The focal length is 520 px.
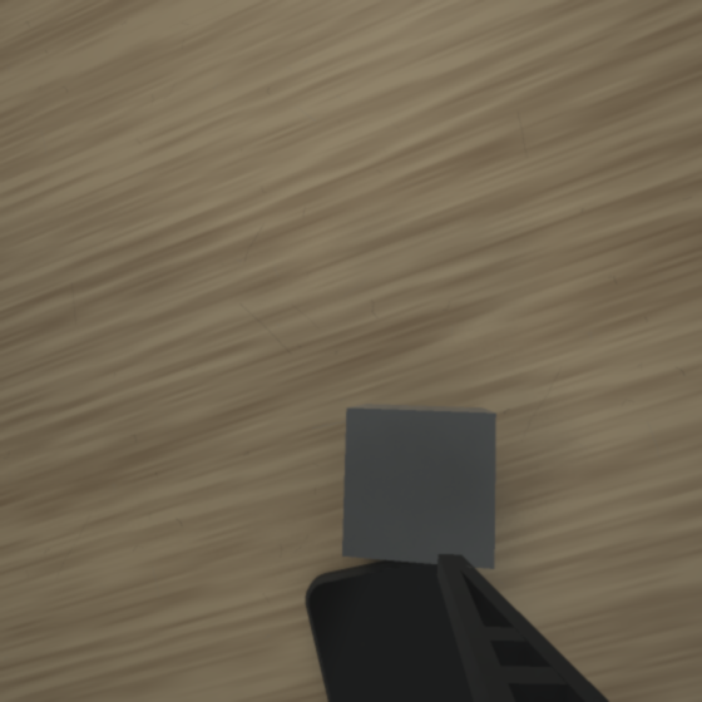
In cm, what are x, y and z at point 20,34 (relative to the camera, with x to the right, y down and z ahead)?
(-16.9, -16.2, 26.5)

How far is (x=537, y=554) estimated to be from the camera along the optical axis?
0.678ft

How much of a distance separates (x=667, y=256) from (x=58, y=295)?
0.889 ft

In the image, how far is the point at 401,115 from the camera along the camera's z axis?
0.751 ft

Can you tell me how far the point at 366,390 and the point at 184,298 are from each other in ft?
0.310

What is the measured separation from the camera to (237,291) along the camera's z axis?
9.28 inches

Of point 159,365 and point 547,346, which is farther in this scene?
point 159,365

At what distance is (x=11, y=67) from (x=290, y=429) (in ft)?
0.769

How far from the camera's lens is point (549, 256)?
21.4 cm

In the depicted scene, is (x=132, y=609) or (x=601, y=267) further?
(x=132, y=609)

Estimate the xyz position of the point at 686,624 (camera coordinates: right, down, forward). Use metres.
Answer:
(0.126, 0.103, 0.196)

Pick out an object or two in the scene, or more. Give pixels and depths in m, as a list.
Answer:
- cube [420,483]: 0.168 m

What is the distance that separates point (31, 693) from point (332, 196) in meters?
0.265

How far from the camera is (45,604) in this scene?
0.240m

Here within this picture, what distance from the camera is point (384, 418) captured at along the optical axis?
0.564 feet

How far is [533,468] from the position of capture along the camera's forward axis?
20.9cm

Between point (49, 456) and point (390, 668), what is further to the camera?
point (49, 456)

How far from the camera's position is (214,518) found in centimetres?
23.0
